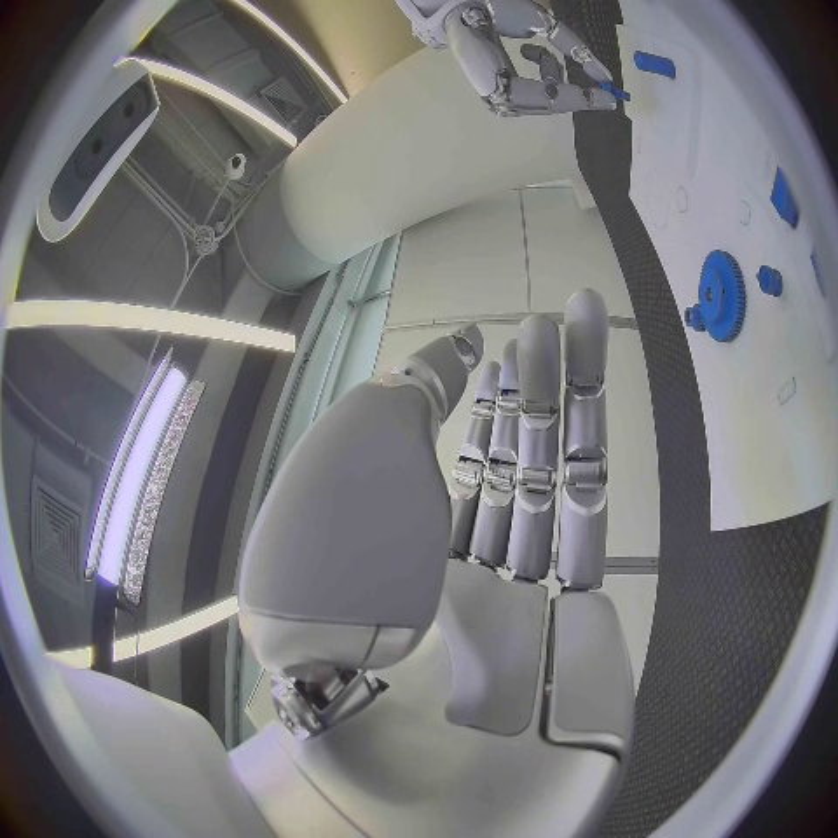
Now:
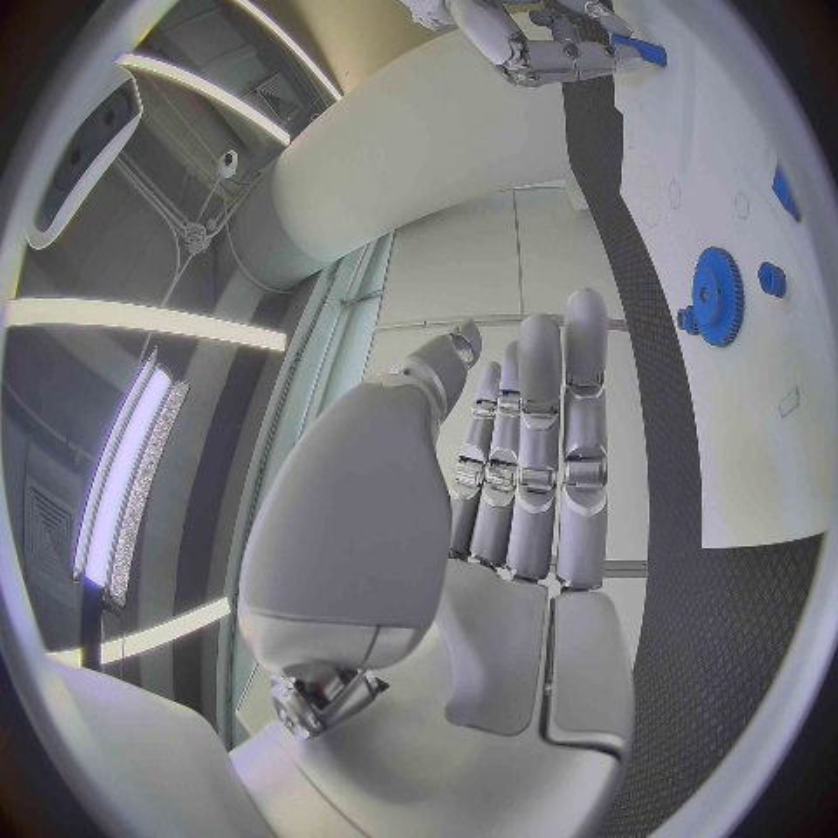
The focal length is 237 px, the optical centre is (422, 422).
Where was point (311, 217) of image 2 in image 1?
[319, 218]
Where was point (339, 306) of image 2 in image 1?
[346, 306]
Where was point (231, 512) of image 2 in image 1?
[240, 512]
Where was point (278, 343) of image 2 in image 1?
[287, 343]
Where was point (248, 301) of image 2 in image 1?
[257, 302]
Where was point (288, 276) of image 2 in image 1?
[296, 277]
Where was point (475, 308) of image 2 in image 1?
[484, 306]
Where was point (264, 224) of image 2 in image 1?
[272, 226]
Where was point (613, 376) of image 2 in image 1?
[619, 374]
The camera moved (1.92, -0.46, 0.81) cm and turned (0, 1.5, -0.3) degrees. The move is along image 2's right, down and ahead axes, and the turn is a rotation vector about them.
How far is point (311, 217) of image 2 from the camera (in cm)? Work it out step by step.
Match in image 1: (319, 218)
Lens distortion: too large to triangulate
Estimated depth ≈ 113.2 cm
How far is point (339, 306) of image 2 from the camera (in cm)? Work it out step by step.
Match in image 1: (346, 306)
Lens distortion: too large to triangulate
Estimated depth ≈ 193.6 cm
